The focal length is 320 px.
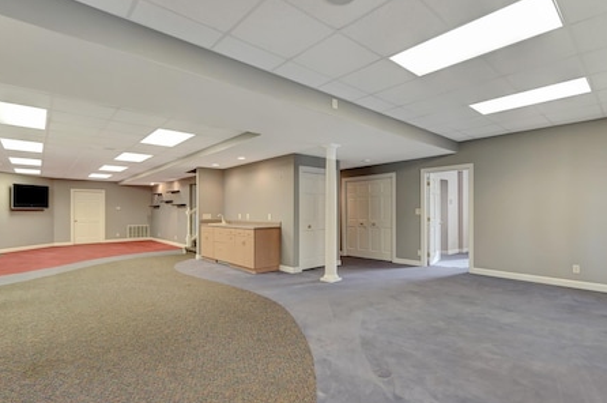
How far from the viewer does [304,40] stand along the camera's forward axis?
2660 millimetres

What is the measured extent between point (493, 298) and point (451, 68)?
10.1 ft

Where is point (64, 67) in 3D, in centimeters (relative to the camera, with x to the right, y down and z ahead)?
(-189, -106, 270)

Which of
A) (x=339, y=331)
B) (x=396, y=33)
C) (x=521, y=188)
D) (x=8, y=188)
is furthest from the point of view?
(x=8, y=188)

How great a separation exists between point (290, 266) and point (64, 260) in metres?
5.91

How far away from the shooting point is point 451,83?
3492 mm

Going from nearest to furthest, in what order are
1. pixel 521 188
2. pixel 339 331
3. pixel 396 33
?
pixel 396 33
pixel 339 331
pixel 521 188

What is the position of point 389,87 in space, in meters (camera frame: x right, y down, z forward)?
(0.98, -1.27, 3.63)

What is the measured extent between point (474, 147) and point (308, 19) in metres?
4.99

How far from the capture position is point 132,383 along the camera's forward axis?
232cm

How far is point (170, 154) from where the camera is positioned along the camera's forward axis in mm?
7212

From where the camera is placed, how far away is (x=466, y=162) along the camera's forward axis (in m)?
6.26

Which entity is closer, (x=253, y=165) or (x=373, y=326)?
(x=373, y=326)

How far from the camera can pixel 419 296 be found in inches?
177

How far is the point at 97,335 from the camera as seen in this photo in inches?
128

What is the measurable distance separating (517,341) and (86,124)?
6014mm

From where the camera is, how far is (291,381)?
2.29 meters

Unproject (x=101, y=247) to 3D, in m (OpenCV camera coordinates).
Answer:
(-6.70, 1.55, 11.09)

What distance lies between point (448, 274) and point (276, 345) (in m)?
4.31

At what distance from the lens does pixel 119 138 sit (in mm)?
5716

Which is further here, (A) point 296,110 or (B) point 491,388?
(A) point 296,110

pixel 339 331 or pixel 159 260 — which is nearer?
pixel 339 331

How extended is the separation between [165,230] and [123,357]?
1062 centimetres
